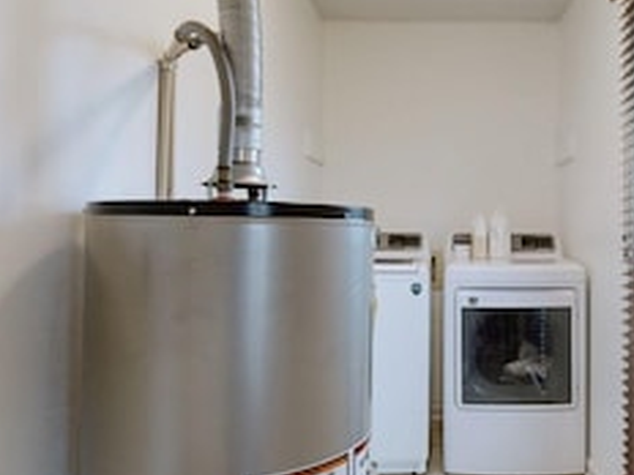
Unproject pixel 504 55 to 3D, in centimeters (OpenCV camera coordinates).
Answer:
(113, -107, 357)

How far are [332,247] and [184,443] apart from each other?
14.3 inches

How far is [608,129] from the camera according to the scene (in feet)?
8.07

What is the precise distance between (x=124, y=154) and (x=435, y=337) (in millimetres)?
2539

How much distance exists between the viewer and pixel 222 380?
0.99 m

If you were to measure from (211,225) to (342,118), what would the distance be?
9.44ft

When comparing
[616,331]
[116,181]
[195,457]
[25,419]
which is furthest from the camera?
[616,331]

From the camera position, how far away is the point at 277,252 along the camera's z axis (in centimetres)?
100

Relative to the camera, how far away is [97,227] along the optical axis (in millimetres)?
1097

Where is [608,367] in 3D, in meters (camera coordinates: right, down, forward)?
(1.25, 0.55, 2.51)

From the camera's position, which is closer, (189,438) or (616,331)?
(189,438)

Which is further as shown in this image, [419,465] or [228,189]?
[419,465]

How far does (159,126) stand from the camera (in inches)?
65.9

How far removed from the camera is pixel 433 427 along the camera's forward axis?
3529 millimetres

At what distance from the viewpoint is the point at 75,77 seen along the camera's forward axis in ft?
4.30

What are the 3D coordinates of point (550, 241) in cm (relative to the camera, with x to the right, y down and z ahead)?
(138, 2, 349)

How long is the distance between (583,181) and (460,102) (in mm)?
1007

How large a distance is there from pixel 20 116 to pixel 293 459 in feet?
2.38

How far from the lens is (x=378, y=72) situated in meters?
3.73

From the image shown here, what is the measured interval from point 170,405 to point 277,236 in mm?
293

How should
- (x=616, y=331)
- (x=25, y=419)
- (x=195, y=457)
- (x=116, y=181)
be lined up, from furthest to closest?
1. (x=616, y=331)
2. (x=116, y=181)
3. (x=25, y=419)
4. (x=195, y=457)

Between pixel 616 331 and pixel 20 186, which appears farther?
pixel 616 331

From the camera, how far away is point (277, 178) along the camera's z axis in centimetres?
275
